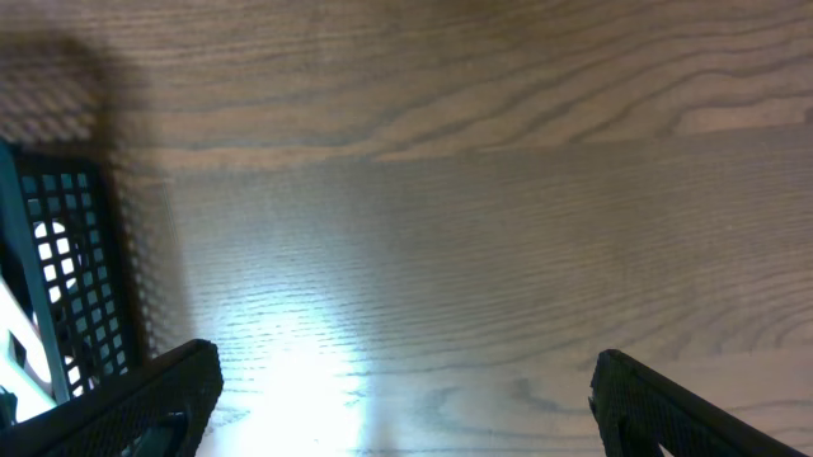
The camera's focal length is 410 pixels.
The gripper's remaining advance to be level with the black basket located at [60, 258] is 13cm.
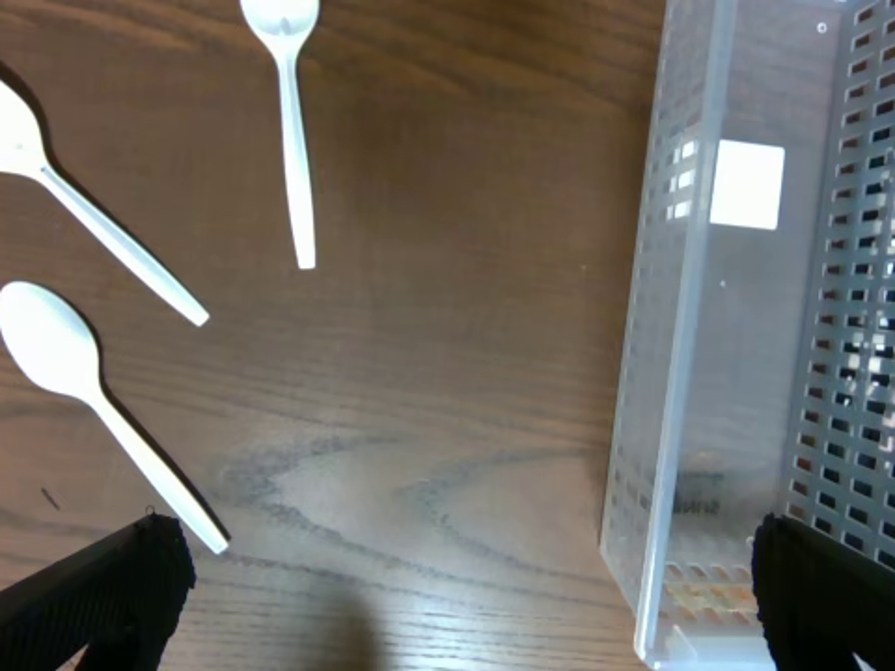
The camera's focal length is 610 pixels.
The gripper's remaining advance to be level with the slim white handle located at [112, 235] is 22cm.
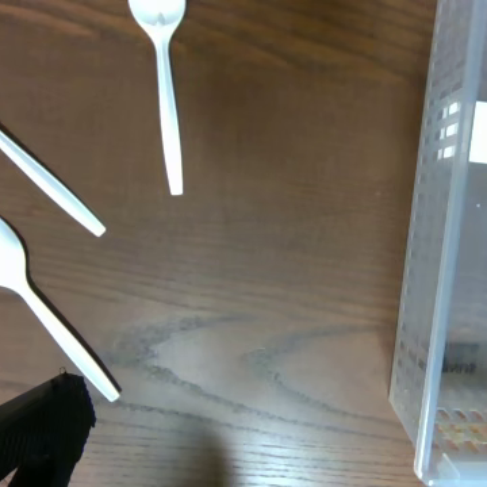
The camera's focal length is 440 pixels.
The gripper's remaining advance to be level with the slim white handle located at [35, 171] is 22cm.
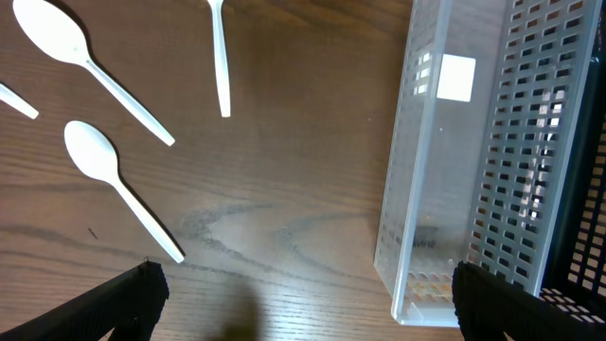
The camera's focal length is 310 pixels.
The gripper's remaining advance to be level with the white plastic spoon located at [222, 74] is 24cm.
